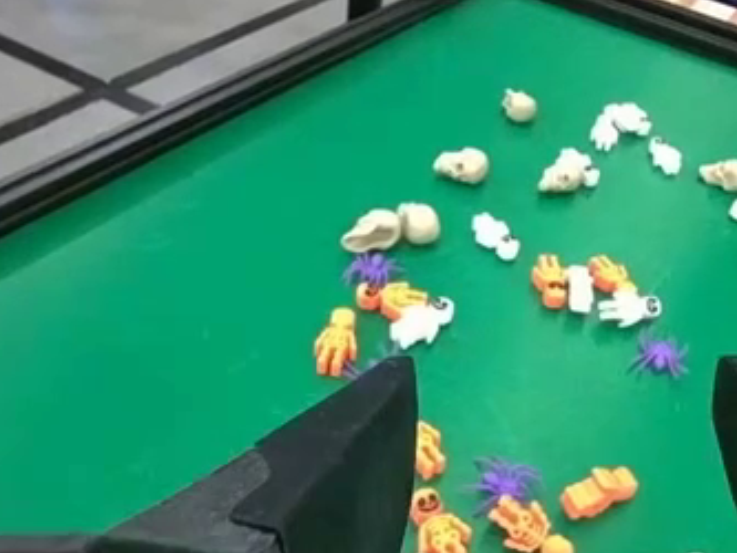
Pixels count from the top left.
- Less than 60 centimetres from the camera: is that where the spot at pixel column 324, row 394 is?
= yes
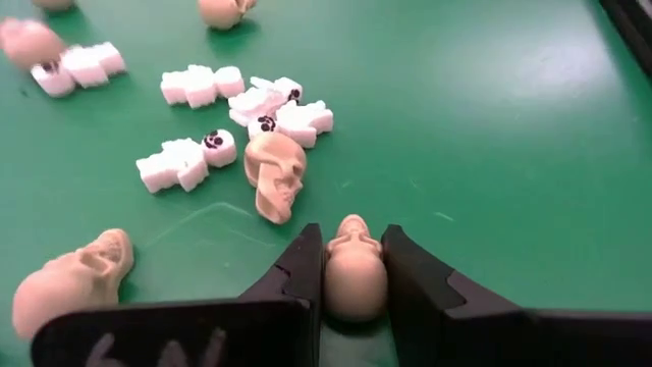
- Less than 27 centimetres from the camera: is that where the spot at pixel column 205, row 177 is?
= yes
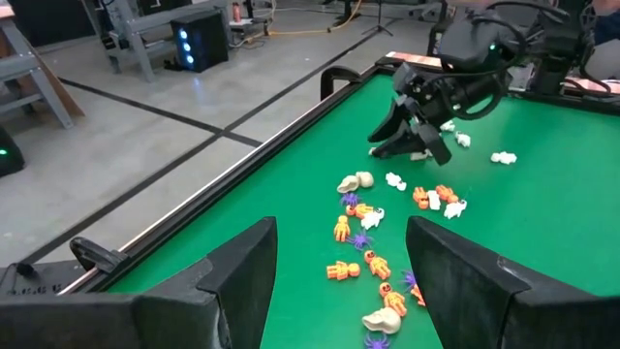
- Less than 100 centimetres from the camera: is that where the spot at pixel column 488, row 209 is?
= yes
